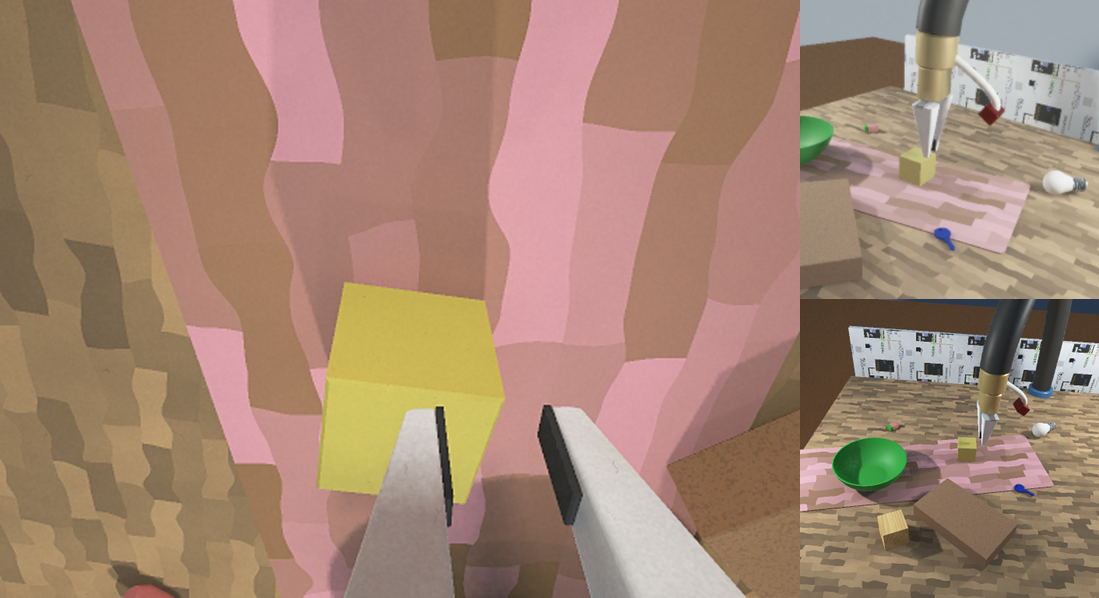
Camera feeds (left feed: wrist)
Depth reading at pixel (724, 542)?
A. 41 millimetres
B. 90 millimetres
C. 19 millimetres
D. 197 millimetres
D
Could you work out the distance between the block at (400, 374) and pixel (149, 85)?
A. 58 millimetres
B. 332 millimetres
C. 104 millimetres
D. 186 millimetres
C
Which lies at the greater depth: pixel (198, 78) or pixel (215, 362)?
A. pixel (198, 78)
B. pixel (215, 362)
B
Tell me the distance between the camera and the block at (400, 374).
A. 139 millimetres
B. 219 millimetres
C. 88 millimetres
A
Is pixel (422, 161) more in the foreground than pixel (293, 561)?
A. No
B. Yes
B
